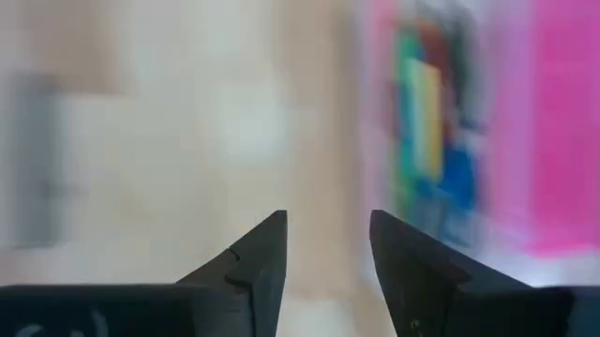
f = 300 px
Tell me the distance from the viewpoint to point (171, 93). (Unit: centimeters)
17.3
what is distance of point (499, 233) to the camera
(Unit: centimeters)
24.9
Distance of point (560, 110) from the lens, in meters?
0.289
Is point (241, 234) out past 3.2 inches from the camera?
Yes.
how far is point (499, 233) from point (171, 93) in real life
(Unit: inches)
10.5
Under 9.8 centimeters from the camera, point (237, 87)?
No.
